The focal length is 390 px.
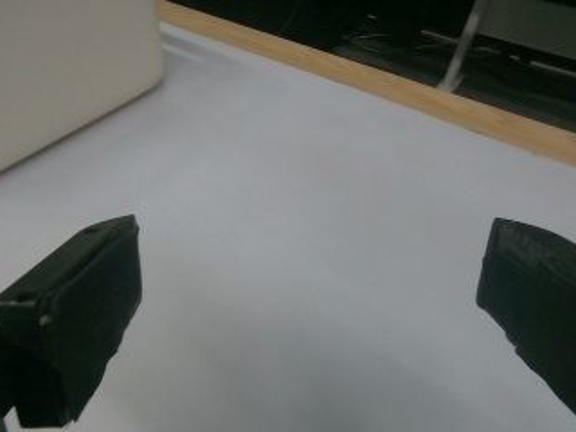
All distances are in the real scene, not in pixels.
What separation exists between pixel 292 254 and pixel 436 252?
0.333ft

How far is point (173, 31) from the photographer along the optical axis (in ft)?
1.573

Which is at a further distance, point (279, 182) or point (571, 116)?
point (571, 116)

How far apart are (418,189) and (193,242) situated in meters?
0.182

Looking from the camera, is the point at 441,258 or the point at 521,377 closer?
the point at 521,377

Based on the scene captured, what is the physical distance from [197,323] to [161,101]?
0.238 m

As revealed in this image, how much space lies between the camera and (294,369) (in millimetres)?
215

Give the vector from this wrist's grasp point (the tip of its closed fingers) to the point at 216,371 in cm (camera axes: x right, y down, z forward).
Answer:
(-4.2, 7.8, 9.7)

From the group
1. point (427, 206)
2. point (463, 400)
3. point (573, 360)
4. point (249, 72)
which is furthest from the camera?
point (249, 72)

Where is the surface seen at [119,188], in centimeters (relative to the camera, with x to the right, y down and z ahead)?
(-12.9, -2.1, 29.3)

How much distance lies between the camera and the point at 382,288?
0.255 metres

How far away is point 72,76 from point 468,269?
1.063ft

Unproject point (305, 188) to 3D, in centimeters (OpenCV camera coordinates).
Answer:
(1.3, -2.2, 31.0)

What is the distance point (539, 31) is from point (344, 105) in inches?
56.46

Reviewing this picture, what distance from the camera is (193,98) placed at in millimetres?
382

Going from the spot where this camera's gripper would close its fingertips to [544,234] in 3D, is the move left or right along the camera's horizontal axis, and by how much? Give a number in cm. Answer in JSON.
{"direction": "right", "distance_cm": 4.7}

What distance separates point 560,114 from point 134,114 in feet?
5.826

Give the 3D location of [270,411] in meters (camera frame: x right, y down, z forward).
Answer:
(-0.009, 0.100, 0.200)

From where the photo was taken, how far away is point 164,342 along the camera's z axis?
0.713 feet

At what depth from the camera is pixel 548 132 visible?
424 mm

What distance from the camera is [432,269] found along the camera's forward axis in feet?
0.881

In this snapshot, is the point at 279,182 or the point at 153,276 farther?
the point at 279,182

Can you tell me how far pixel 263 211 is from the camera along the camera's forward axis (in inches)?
11.40

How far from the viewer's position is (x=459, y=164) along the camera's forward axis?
1.132 feet

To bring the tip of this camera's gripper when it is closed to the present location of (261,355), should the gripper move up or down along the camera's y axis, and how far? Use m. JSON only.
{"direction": "down", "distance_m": 0.072}

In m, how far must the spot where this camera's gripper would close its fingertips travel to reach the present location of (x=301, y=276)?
0.147

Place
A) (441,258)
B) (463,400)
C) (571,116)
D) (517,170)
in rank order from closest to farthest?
(463,400) → (441,258) → (517,170) → (571,116)
